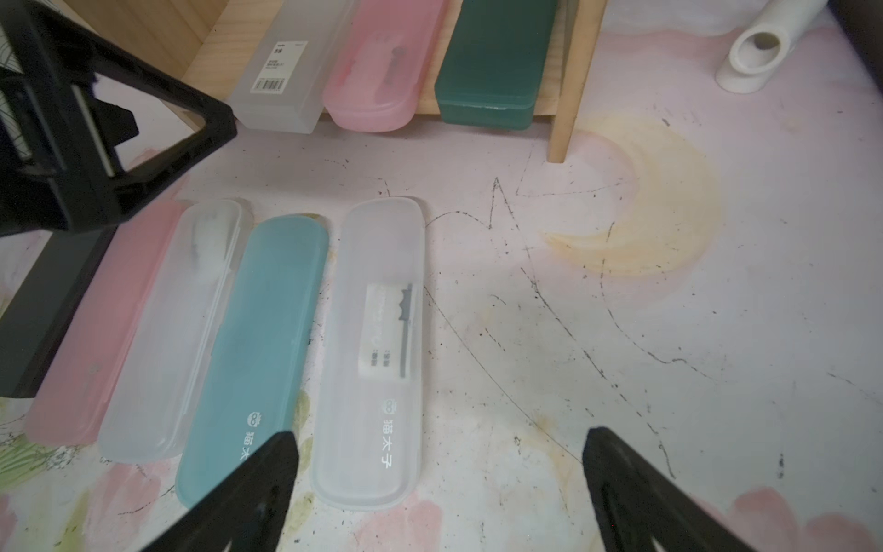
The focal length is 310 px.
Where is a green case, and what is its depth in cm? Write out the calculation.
Location: (489, 79)
Edges: (447, 50), (543, 70)
Size in the image = √((543 - 447)² + (70 - 50)²) = 98 px
Actual size ≈ 7.1 cm
Depth = focal length × actual size / size in the image = 310 × 7.1 / 98 = 22.5 cm
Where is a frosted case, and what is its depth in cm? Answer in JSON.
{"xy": [366, 445], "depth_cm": 21.1}
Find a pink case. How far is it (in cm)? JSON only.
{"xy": [372, 90], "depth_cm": 23.2}
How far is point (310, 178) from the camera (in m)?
0.331
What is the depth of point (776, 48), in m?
0.231
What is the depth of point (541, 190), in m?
0.274
